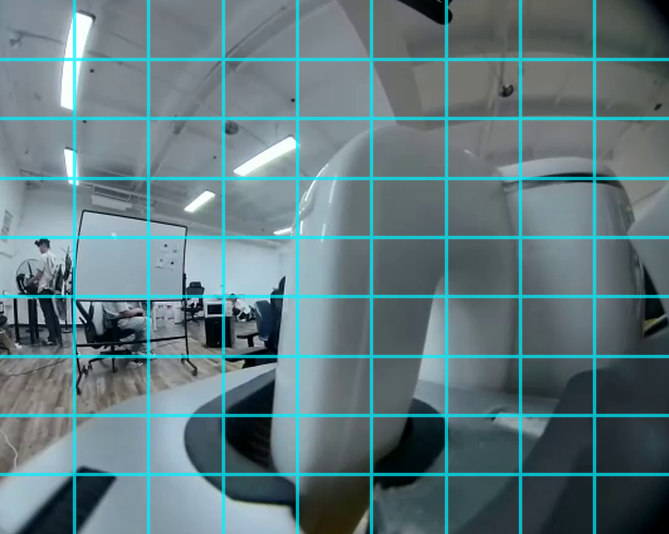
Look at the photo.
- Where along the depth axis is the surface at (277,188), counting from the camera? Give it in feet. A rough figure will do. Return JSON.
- {"value_ft": 16}
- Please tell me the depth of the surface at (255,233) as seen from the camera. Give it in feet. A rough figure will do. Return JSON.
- {"value_ft": 19}
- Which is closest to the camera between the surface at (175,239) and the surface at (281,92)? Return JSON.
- {"value": "surface at (175,239)"}
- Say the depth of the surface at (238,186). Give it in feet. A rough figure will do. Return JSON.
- {"value_ft": 15}
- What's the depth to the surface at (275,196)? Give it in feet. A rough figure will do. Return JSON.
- {"value_ft": 17}
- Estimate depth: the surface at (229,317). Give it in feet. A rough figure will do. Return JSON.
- {"value_ft": 9}
